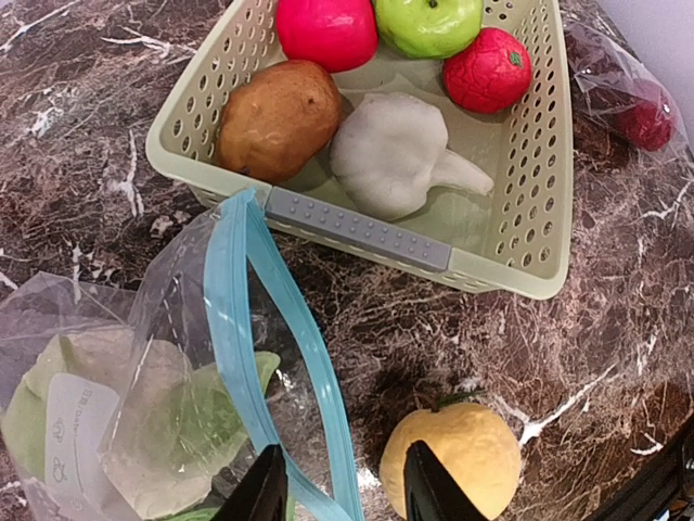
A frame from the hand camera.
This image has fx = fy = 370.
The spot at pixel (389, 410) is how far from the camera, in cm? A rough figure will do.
22 cm.
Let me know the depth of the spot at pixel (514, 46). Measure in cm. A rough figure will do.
21 cm.
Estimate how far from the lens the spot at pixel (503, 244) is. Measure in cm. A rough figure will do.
22 cm.
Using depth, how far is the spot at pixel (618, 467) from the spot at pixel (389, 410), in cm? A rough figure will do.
23 cm.
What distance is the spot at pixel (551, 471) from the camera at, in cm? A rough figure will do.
22 cm.
